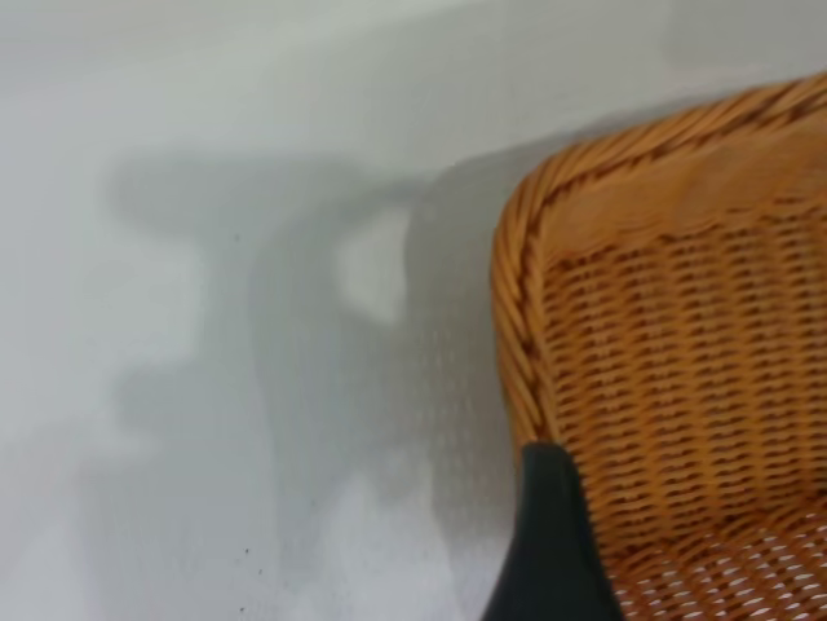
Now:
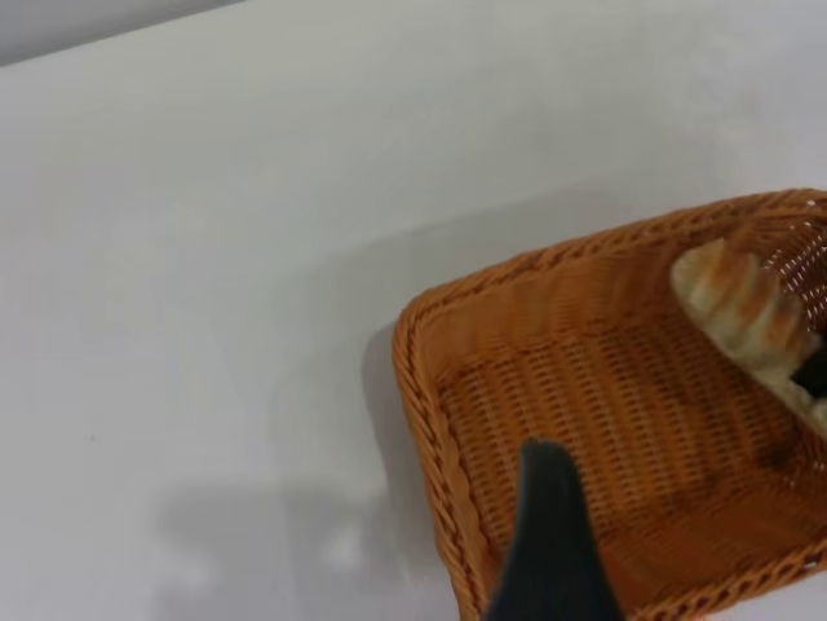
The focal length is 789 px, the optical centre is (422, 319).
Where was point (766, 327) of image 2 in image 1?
out of view
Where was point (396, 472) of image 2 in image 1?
[440, 390]
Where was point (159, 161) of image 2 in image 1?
out of view
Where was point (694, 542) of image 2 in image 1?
out of view
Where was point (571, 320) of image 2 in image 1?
[756, 195]
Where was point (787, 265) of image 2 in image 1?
out of view
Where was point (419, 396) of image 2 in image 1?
[527, 338]
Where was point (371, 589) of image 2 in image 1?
[386, 548]
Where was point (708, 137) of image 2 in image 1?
out of view
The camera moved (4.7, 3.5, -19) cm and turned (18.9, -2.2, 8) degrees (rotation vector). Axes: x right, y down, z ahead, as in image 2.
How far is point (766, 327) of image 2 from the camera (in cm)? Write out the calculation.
Same point in image 1: out of view, so can't triangulate
Depth ≈ 48.0 cm
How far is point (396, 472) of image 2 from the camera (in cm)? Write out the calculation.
Same point in image 1: (440, 390)
Lens distortion: small
Corrected for the turn = (440, 390) rotated by (-18.9, 2.2, -8) degrees = (504, 665)
Disparity in y = 665 − 472 = 193 px
Pixels from centre = 665 − 319 = 346 px
Depth = (focal length × move down − pixels from centre × move ahead) ÷ disparity = (789 × 3.5 − 346 × (-19)) ÷ 193 = (2761.5 − (-6574)) ÷ 193 = 9335.5 ÷ 193 = 48.4 cm
